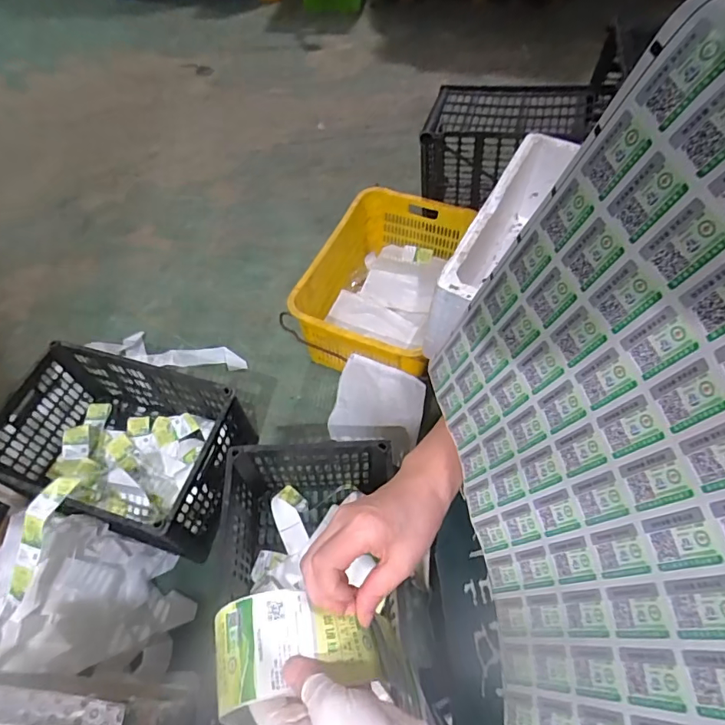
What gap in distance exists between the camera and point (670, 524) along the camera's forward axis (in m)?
0.170

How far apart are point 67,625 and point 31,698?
504 mm

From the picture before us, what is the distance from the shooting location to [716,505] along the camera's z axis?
0.512ft

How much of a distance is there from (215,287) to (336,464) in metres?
0.894

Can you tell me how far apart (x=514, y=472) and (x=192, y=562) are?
3.837 feet

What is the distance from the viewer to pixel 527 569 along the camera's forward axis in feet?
0.794

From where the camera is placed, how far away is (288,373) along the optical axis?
4.809ft

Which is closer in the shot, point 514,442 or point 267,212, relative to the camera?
point 514,442

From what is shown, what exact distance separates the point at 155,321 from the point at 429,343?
41.97 inches

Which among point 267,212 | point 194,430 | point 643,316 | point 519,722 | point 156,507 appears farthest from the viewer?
point 267,212

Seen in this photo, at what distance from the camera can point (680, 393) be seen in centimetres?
16.3

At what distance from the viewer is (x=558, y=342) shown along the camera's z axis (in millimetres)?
210

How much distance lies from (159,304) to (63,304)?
0.310 meters

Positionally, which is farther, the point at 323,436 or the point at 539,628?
the point at 323,436

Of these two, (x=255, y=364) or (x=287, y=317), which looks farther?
(x=255, y=364)

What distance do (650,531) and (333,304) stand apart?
1.346m

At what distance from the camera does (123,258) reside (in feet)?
5.623

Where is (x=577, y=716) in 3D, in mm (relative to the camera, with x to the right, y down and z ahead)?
(85, 140, 198)

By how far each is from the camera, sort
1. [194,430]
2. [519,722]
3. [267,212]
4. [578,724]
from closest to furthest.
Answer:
[578,724], [519,722], [194,430], [267,212]

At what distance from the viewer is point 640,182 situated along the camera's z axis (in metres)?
0.159

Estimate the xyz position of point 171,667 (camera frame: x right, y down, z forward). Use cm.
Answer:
(-43.0, 68.2, 107.2)

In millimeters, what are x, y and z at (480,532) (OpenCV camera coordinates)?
(67, 96, 278)

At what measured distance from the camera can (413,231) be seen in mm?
1626
